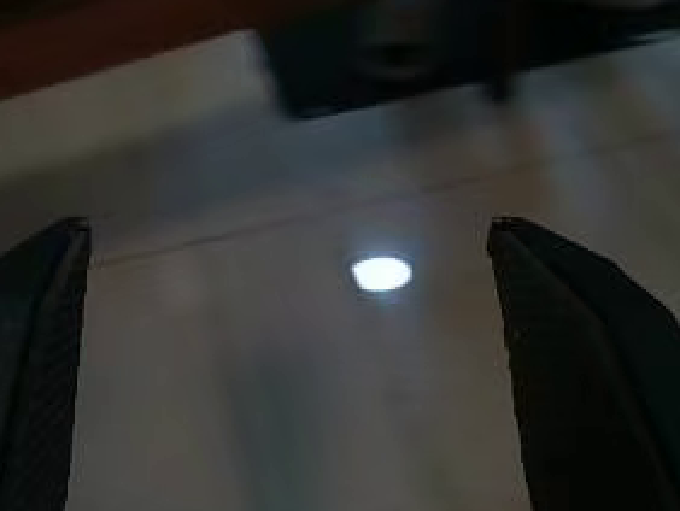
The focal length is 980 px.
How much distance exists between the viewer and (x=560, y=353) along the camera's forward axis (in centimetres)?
9.5

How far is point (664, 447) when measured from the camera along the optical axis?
8.3 centimetres

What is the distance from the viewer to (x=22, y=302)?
88mm

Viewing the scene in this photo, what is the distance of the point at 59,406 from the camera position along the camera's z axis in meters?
0.095

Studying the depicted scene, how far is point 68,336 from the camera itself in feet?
0.328

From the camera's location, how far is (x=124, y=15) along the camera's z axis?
460mm

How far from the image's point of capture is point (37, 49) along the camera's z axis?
0.454 meters

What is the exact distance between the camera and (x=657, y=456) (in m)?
0.083
